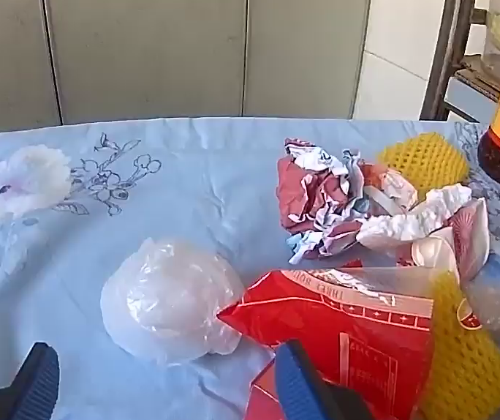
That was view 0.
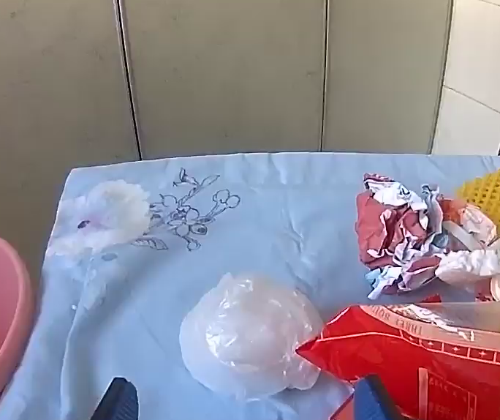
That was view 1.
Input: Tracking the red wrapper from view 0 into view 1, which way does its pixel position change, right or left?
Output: right
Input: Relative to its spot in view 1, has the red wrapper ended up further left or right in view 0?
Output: left
